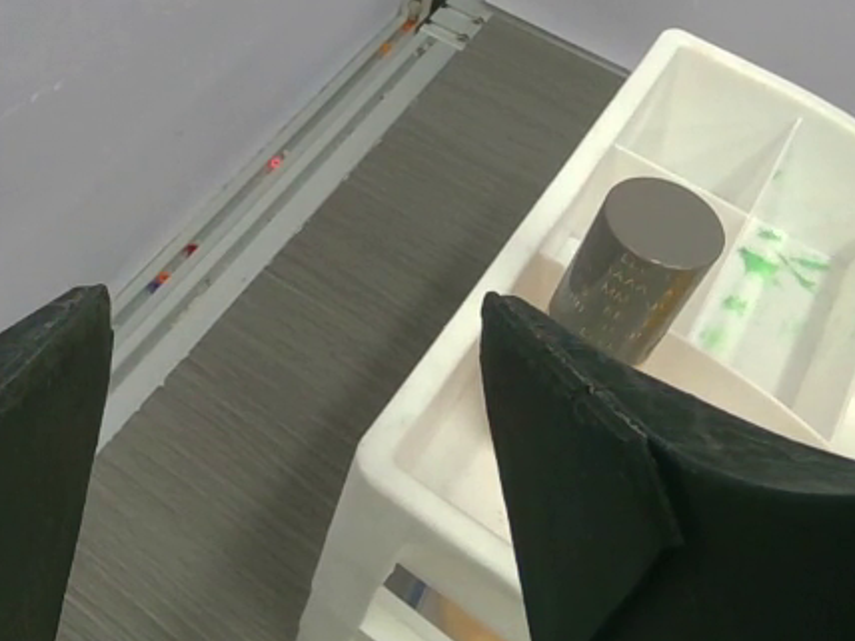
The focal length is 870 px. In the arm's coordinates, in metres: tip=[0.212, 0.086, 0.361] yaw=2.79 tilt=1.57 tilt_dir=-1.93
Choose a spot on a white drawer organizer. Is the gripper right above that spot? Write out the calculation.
White drawer organizer: pixel (852, 328)
Going straight down, the gripper lands: below the image
Gap right in the image ≈ 0.205 m
Gap up in the image ≈ 0.077 m
Image right, in the arm's axes = (cos(yaw), sin(yaw)) = (cos(2.79), sin(2.79)) = (-0.939, 0.344)
Image up, in the arm's axes = (-sin(yaw), cos(yaw)) = (-0.344, -0.939)
Move = gap right * image right + gap up * image up = 0.205 * (-0.939, 0.344) + 0.077 * (-0.344, -0.939) = (-0.219, -0.002) m
Goal = tip + move = (0.212, 0.086) + (-0.219, -0.002) = (-0.007, 0.084) m
Distance to move = sqrt((-0.219)^2 + (-0.002)^2) = 0.219 m
Lined up (within 0.02 m)? 0.219 >= 0.02, so no
